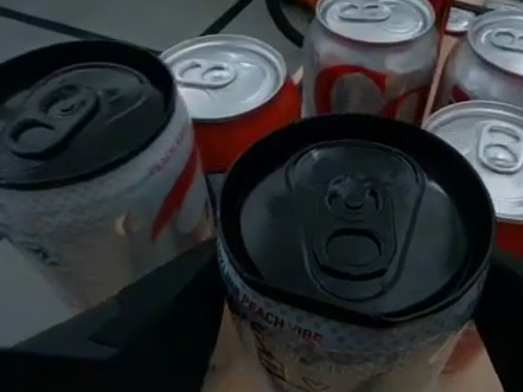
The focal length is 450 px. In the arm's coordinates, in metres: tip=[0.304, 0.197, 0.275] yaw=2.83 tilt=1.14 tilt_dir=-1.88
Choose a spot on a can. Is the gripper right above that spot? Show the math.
Can: pixel (347, 249)
Spot straight below the gripper: (350, 262)
Gap right in the picture ≈ -0.002 m
Gap up in the picture ≈ -0.013 m (as if seen from straight overhead; perspective puts the point's pixel above the landing spot)
Picture right, in the arm's axes = (cos(yaw), sin(yaw)) = (cos(2.83), sin(2.83)) = (-0.952, 0.307)
Picture up, in the arm's axes = (-sin(yaw), cos(yaw)) = (-0.307, -0.952)
Move = gap right * picture right + gap up * picture up = -0.002 * (-0.952, 0.307) + (-0.013) * (-0.307, -0.952) = (0.006, 0.012) m
New position = tip + move = (0.304, 0.197) + (0.006, 0.012) = (0.310, 0.209) m
Distance to move = sqrt(0.006^2 + 0.012^2) = 0.013 m
Lined up (within 0.02 m)? 0.013 < 0.02, so yes
